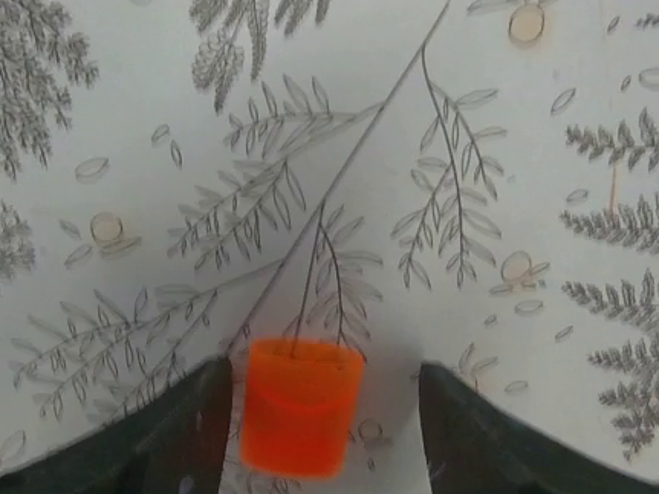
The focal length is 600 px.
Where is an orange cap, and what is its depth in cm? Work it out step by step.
Position in the image: (301, 383)
Edges: (291, 477), (308, 341)
Apparent size = √((308 - 291)² + (477 - 341)²) = 137 px
Physical size ≈ 3.3 cm
Depth = focal length × physical size / apparent size = 600 × 3.3 / 137 = 14.5 cm
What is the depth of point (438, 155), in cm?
14.0
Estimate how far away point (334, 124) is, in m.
0.137
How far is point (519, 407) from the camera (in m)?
0.158
